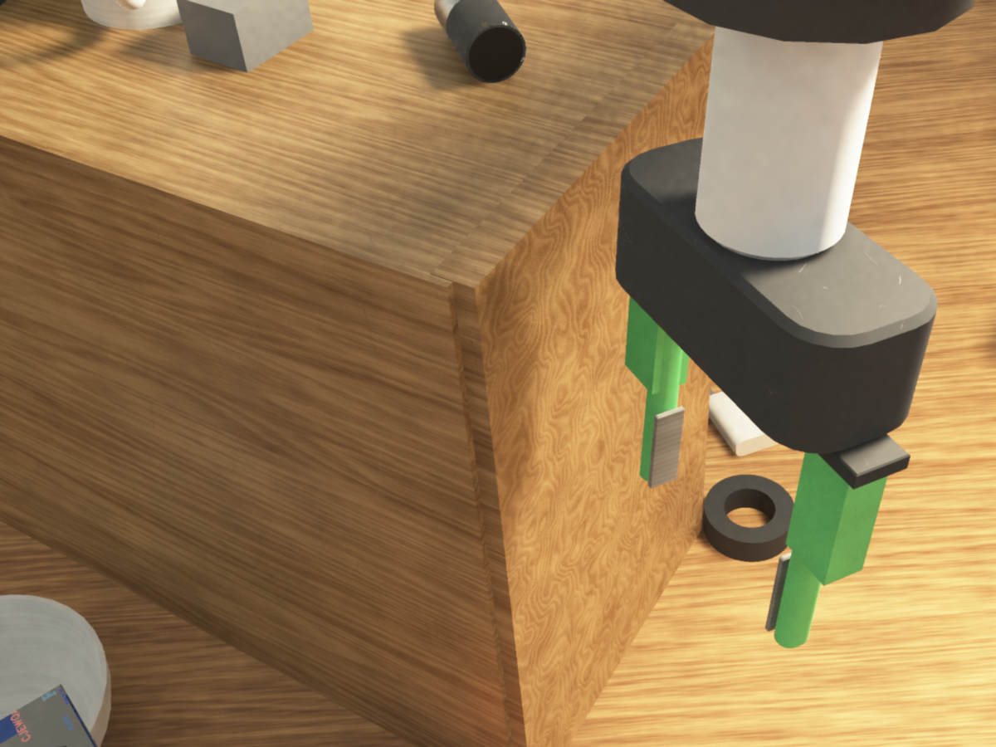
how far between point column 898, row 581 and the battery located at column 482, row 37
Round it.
0.44 m.
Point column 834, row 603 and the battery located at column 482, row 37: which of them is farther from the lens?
Point column 834, row 603.
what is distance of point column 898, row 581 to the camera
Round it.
0.74 m.
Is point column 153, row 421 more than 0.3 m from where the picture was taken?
Yes.
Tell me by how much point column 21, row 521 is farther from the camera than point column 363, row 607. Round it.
0.20 m.
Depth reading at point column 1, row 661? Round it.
0.72 m.
